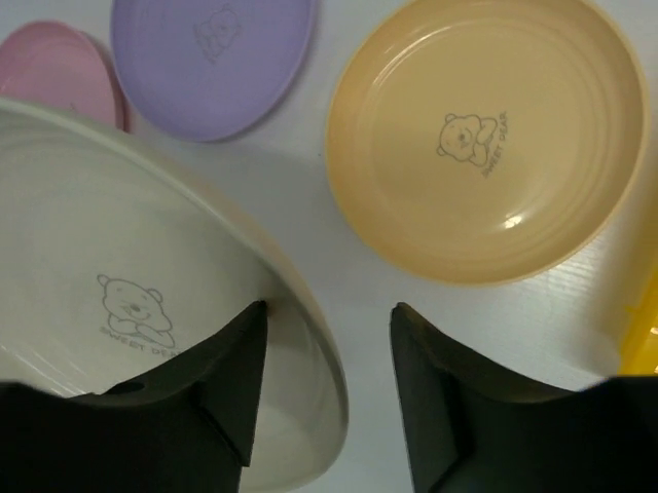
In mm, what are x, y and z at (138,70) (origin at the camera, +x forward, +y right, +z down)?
(365, -181, -165)

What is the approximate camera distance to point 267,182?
339 mm

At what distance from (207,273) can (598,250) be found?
246mm

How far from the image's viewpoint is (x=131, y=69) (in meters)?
0.363

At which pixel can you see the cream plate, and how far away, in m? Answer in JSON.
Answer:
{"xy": [124, 298], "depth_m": 0.164}

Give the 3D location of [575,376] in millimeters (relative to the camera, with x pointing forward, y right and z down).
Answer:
(271, 161, 85)

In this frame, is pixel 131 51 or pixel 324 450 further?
pixel 131 51

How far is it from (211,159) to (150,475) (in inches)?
13.01

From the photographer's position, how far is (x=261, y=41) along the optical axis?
32.9 cm

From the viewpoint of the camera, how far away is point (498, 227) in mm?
280

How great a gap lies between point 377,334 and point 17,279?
228mm

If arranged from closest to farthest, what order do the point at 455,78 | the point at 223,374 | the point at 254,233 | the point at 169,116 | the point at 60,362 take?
the point at 223,374 → the point at 254,233 → the point at 60,362 → the point at 455,78 → the point at 169,116

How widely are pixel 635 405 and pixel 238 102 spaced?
13.84 inches

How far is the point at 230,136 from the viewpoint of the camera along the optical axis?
1.142 feet

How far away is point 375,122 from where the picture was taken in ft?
0.991

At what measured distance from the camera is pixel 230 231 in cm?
11.9

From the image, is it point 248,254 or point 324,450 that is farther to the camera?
point 324,450

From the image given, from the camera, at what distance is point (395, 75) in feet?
0.968
